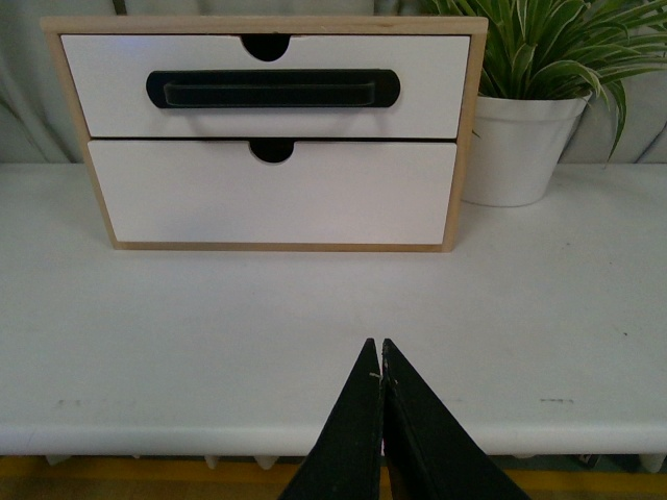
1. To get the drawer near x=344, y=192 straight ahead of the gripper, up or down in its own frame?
down
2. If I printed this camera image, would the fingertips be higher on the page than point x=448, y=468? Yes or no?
yes
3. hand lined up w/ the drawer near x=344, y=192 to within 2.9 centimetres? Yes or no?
no
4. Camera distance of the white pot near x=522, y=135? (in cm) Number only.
46.0
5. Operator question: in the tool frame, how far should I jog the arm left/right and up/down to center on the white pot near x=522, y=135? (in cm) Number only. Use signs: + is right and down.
[+20.1, +4.5]
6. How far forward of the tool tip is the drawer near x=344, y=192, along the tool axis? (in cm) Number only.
28.5
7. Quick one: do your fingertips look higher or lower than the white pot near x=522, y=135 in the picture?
lower
